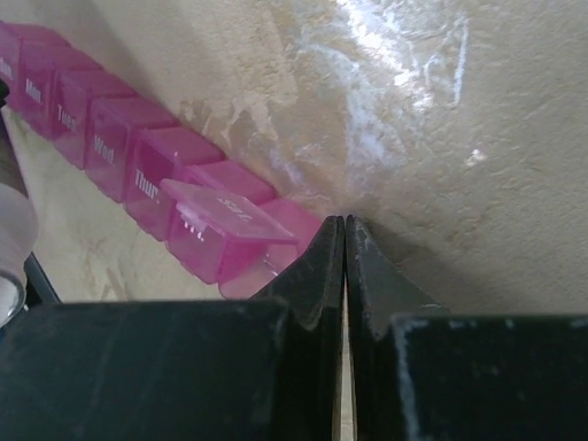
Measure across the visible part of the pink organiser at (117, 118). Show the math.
Physical span ≈ 4.1 cm
Edges: (89, 177), (145, 98)
Apparent span = √((145 - 89)² + (177 - 98)²) = 97 px
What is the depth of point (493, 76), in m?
0.120
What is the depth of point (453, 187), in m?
0.132
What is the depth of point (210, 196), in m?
0.152
